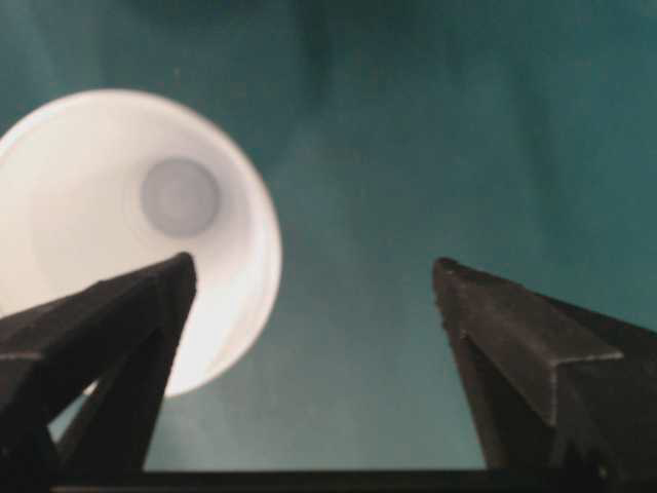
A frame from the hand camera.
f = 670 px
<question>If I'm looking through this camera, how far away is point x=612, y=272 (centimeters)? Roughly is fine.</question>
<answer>26cm</answer>
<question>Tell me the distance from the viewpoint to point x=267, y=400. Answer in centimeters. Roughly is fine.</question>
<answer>27cm</answer>
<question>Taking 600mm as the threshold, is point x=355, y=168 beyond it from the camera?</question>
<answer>no</answer>
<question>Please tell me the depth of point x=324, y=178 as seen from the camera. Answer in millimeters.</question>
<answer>248mm</answer>
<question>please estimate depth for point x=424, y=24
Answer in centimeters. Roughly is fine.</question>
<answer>24cm</answer>
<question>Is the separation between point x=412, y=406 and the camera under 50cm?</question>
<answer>yes</answer>
